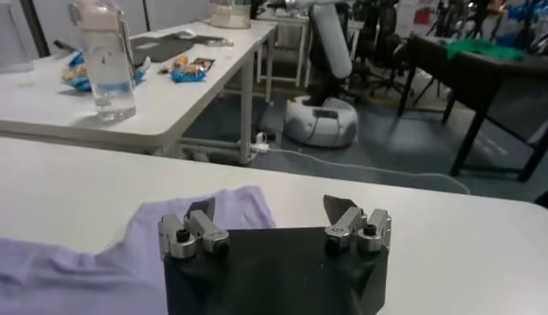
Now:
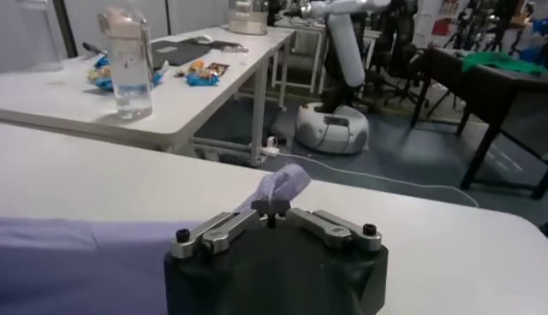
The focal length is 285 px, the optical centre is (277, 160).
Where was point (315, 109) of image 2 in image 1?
[303, 102]
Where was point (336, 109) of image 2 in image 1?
[325, 101]
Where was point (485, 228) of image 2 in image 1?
[503, 220]
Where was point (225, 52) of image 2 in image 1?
[209, 47]
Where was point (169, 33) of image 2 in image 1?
[148, 30]
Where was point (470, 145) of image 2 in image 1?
[456, 132]
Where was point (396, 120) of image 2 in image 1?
[383, 110]
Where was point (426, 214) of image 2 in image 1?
[441, 208]
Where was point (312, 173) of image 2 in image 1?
[304, 168]
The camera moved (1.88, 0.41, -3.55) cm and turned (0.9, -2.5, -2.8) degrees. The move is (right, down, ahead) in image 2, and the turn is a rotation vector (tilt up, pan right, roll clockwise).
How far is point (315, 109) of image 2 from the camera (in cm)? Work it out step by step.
In image 1: (303, 102)
Lens distortion: small
Corrected for the turn = (303, 102) rotated by (-0.9, 2.5, 2.8) degrees = (318, 108)
Shift in x = 318 - 315 = 3 px, too small to triangulate
Estimated depth ≈ 224.6 cm
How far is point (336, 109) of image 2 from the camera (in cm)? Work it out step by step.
In image 1: (325, 101)
Lens distortion: small
Corrected for the turn = (325, 101) rotated by (-0.9, 2.5, 2.8) degrees = (340, 108)
Shift in x = 340 - 336 = 4 px, too small to triangulate
Estimated depth ≈ 224.4 cm
